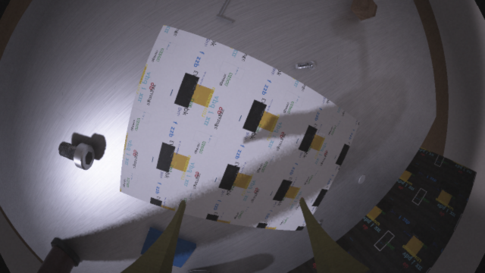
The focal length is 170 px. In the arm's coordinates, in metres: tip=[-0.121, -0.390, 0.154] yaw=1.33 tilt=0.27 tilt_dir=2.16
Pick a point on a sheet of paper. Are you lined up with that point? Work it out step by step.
Sheet of paper: at (229, 136)
Spot straight below the gripper: (229, 163)
Offset right in the picture ≈ 0.001 m
Offset up in the picture ≈ 0.032 m
Picture right, in the arm's axes = (cos(yaw), sin(yaw)) = (cos(1.33), sin(1.33)) = (0.238, 0.971)
Picture up, in the arm's axes = (-sin(yaw), cos(yaw)) = (-0.971, 0.238)
Move = offset right × picture right + offset up × picture up = 0.001 × (0.238, 0.971) + 0.032 × (-0.971, 0.238) = (-0.031, 0.009) m
New position = tip + move = (-0.121, -0.390) + (-0.031, 0.009) = (-0.152, -0.381) m
Distance to move = √((-0.031)² + 0.009²) = 0.032 m
Lined up (within 0.02 m)? 0.032 ≥ 0.02, so no
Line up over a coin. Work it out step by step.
Coin: at (361, 179)
Spot straight below the gripper: (229, 163)
Offset right in the picture ≈ 0.243 m
Offset up in the picture ≈ -0.068 m
Picture right, in the arm's axes = (cos(yaw), sin(yaw)) = (cos(1.33), sin(1.33)) = (0.238, 0.971)
Picture up, in the arm's axes = (-sin(yaw), cos(yaw)) = (-0.971, 0.238)
Move = offset right × picture right + offset up × picture up = 0.243 × (0.238, 0.971) + (-0.068) × (-0.971, 0.238) = (0.124, 0.220) m
New position = tip + move = (-0.121, -0.390) + (0.124, 0.220) = (0.003, -0.170) m
Distance to move = √(0.124² + 0.220²) = 0.253 m
Lined up before the move (within 0.02 m)? 0.253 ≥ 0.02, so no
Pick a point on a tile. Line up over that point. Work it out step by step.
Tile: at (181, 248)
Spot straight below the gripper: (229, 163)
Offset right in the picture ≈ -0.084 m
Offset up in the picture ≈ -0.138 m
Picture right, in the arm's axes = (cos(yaw), sin(yaw)) = (cos(1.33), sin(1.33)) = (0.238, 0.971)
Picture up, in the arm's axes = (-sin(yaw), cos(yaw)) = (-0.971, 0.238)
Move = offset right × picture right + offset up × picture up = -0.084 × (0.238, 0.971) + (-0.138) × (-0.971, 0.238) = (0.114, -0.114) m
New position = tip + move = (-0.121, -0.390) + (0.114, -0.114) = (-0.007, -0.504) m
Distance to move = √(0.114² + (-0.114)²) = 0.161 m
Lined up before the move (within 0.02 m)? 0.161 ≥ 0.02, so no
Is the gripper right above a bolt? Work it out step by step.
Bolt: at (306, 65)
Spot straight below the gripper: (229, 163)
Offset right in the picture ≈ 0.091 m
Offset up in the picture ≈ 0.113 m
Picture right, in the arm's axes = (cos(yaw), sin(yaw)) = (cos(1.33), sin(1.33)) = (0.238, 0.971)
Picture up, in the arm's axes = (-sin(yaw), cos(yaw)) = (-0.971, 0.238)
Move = offset right × picture right + offset up × picture up = 0.091 × (0.238, 0.971) + 0.113 × (-0.971, 0.238) = (-0.088, 0.115) m
New position = tip + move = (-0.121, -0.390) + (-0.088, 0.115) = (-0.209, -0.275) m
Distance to move = √((-0.088)² + 0.115²) = 0.145 m
Lined up (within 0.02 m)? 0.145 ≥ 0.02, so no
